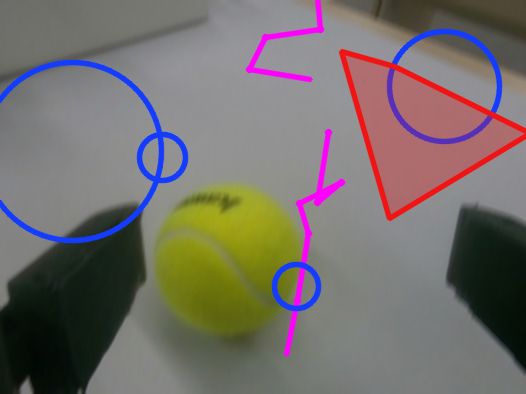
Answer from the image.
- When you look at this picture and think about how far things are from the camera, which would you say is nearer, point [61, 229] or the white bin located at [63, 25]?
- Point [61, 229].
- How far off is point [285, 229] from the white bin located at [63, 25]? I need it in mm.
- 306 millimetres.
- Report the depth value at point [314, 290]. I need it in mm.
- 198 millimetres.
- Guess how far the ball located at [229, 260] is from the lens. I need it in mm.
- 136 millimetres.
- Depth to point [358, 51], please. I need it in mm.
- 401 millimetres.
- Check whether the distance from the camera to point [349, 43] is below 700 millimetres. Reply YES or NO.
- YES.
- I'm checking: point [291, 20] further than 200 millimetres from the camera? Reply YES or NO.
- YES.
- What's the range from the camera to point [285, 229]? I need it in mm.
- 150 millimetres.
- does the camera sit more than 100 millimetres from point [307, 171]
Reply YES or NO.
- YES.
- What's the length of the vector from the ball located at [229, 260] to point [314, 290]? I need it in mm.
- 80 millimetres.
